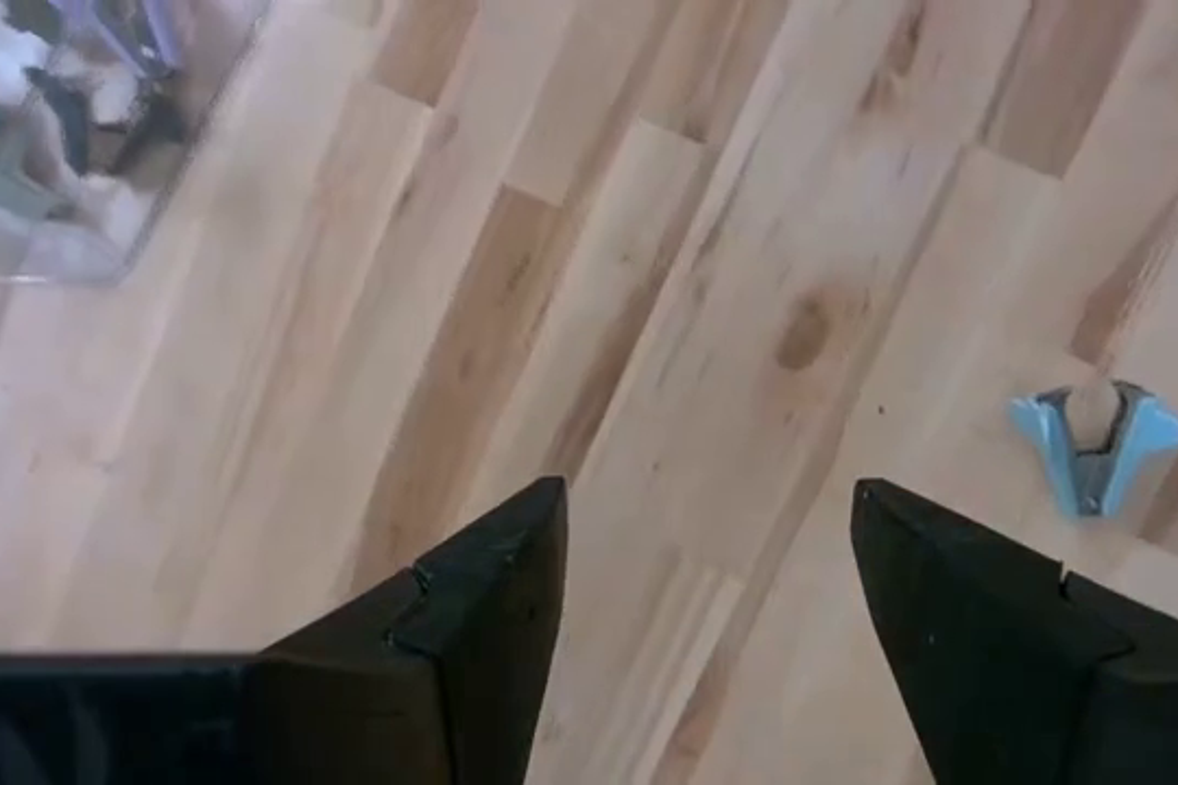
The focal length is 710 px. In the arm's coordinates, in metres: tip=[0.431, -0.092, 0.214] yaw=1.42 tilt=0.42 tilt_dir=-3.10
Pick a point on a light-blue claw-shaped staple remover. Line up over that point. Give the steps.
Light-blue claw-shaped staple remover: pixel (1091, 476)
Spot straight below the gripper: (708, 471)
Gap right in the image ≈ 0.151 m
Gap up in the image ≈ 0.000 m
Image right, in the arm's axes = (cos(yaw), sin(yaw)) = (cos(1.42), sin(1.42)) = (0.150, 0.989)
Image up, in the arm's axes = (-sin(yaw), cos(yaw)) = (-0.989, 0.150)
Move = gap right × image right + gap up × image up = 0.151 × (0.150, 0.989) + 0.000 × (-0.989, 0.150) = (0.023, 0.149) m
Target = tip + move = (0.431, -0.092) + (0.023, 0.149) = (0.454, 0.057) m
Length of the move = √(0.023² + 0.149²) = 0.151 m
Lined up already (within 0.02 m)? 0.151 ≥ 0.02, so no
